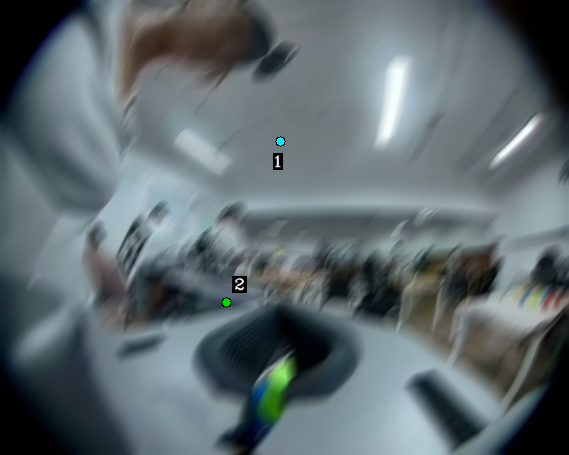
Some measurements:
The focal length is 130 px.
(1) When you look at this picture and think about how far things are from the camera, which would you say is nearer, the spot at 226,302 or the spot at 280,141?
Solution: The spot at 226,302.
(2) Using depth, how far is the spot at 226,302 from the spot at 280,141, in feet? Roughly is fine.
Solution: Approx. 9 ft.
